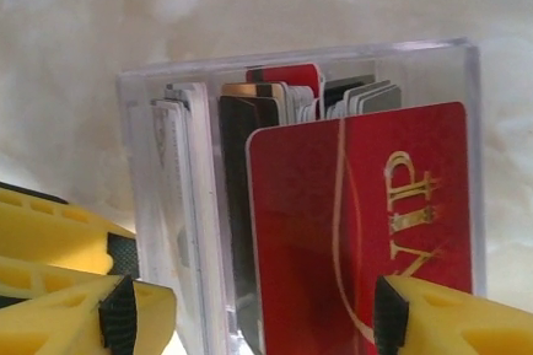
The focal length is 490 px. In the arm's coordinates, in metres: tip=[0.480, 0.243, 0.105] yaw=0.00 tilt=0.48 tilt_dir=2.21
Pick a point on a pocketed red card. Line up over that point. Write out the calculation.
Pocketed red card: pixel (359, 197)
Going straight down, the gripper lands at: (265, 284)
Offset right in the image ≈ 0.018 m
Offset up in the image ≈ 0.017 m
Image right, in the arm's axes = (cos(yaw), sin(yaw)) = (cos(0.00), sin(0.00)) = (1.000, 0.000)
Image up, in the arm's axes = (-sin(yaw), cos(yaw)) = (0.000, 1.000)
Move = offset right * image right + offset up * image up = 0.018 * (1.000, 0.000) + 0.017 * (0.000, 1.000) = (0.018, 0.017) m
Target = tip + move = (0.480, 0.243) + (0.018, 0.017) = (0.498, 0.260) m
Length of the move = sqrt(0.018^2 + 0.017^2) = 0.025 m
Lined up to begin with (within 0.02 m)? 0.025 >= 0.02, so no
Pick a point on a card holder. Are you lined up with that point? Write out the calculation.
Card holder: pixel (195, 117)
Going straight down, the gripper lands at: (265, 284)
Offset right in the image ≈ -0.029 m
Offset up in the image ≈ 0.032 m
Image right, in the arm's axes = (cos(yaw), sin(yaw)) = (cos(0.00), sin(0.00)) = (1.000, 0.000)
Image up, in the arm's axes = (-sin(yaw), cos(yaw)) = (0.000, 1.000)
Move = offset right * image right + offset up * image up = -0.029 * (1.000, 0.000) + 0.032 * (0.000, 1.000) = (-0.029, 0.032) m
Target = tip + move = (0.480, 0.243) + (-0.029, 0.032) = (0.451, 0.275) m
Length of the move = sqrt((-0.029)^2 + 0.032^2) = 0.043 m
Lined up (within 0.02 m)? 0.043 >= 0.02, so no
